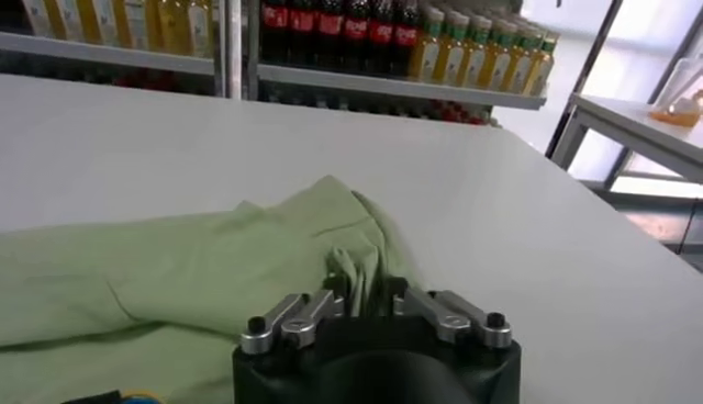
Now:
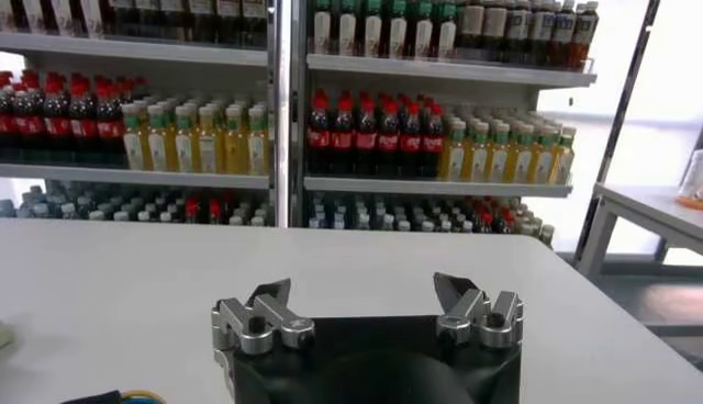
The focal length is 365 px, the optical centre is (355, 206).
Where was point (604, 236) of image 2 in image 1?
[571, 151]
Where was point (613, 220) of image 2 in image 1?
[582, 134]
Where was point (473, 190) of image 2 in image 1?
[445, 94]
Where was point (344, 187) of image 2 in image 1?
[304, 79]
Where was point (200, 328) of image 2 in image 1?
[91, 190]
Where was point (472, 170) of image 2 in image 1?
[446, 71]
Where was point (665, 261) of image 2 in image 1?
[612, 189]
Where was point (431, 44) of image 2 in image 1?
out of view
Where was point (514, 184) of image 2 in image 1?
[488, 91]
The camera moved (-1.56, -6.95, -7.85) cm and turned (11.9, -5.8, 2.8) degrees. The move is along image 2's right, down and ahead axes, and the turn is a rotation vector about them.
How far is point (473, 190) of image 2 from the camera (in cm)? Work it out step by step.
Match in image 1: (445, 94)
Lens distortion: small
With the camera's turn undone = (445, 94) rotated by (-11.9, 5.8, -2.8) degrees = (477, 166)
Shift in y = 166 − 190 = -24 px
Pixels from centre = 166 − 206 = -40 px
Depth = (focal length × move down − pixels from centre × move ahead) / shift = (365 × (-6.95) − (-40) × (-7.85)) / (-24) = (-2536.75 − 314) / (-24) = -2850.75 / (-24) = 118.8 cm
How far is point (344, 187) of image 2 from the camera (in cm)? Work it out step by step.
Match in image 1: (304, 79)
Lens distortion: small
With the camera's turn undone = (304, 79) rotated by (-11.9, 5.8, -2.8) degrees = (339, 162)
Shift in y = 162 − 187 = -25 px
Pixels from centre = 162 − 206 = -44 px
Depth = (focal length × move down − pixels from centre × move ahead) / shift = (365 × (-6.95) − (-44) × (-7.85)) / (-25) = (-2536.75 − 345.4) / (-25) = -2882.15 / (-25) = 115.3 cm
